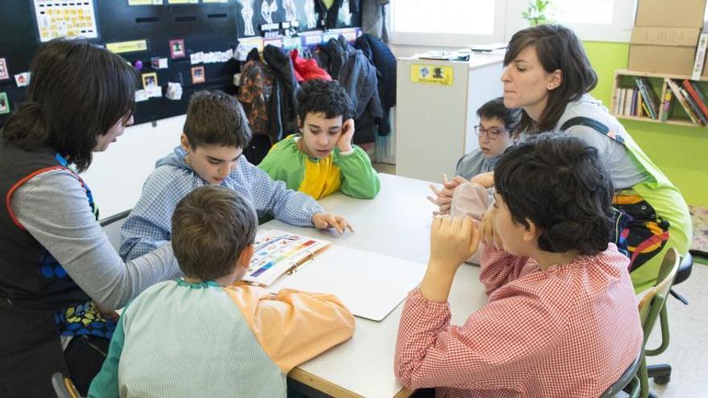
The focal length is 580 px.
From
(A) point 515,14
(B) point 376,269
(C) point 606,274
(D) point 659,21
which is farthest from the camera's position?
(A) point 515,14

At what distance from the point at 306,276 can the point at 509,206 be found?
63cm

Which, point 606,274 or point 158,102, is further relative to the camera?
point 158,102

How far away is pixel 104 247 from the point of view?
1.28 meters

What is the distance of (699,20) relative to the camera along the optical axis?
3.07 meters

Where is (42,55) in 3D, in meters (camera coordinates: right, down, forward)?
(-0.69, -0.32, 1.27)

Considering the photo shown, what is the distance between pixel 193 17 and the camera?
3.33 meters

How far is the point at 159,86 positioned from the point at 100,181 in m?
0.62

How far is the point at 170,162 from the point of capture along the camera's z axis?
5.56 feet

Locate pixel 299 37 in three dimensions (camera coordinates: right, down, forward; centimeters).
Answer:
(-38, -114, 407)

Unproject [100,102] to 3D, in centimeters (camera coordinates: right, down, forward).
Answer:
(-57, -22, 128)

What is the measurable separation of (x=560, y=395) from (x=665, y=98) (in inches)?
114

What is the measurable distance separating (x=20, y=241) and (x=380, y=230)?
3.27ft

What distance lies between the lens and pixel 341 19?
14.6 feet

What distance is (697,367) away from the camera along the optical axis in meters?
2.29

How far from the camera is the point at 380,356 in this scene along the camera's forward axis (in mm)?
1160

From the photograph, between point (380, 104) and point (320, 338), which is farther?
point (380, 104)

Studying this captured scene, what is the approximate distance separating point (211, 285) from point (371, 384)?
0.36 metres

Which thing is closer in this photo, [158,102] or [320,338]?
[320,338]

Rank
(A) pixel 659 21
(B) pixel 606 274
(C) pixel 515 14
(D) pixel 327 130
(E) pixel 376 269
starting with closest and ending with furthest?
(B) pixel 606 274 < (E) pixel 376 269 < (D) pixel 327 130 < (A) pixel 659 21 < (C) pixel 515 14

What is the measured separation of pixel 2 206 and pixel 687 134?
11.9ft

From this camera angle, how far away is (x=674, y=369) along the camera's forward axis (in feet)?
7.52

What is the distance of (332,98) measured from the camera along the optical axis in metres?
2.17
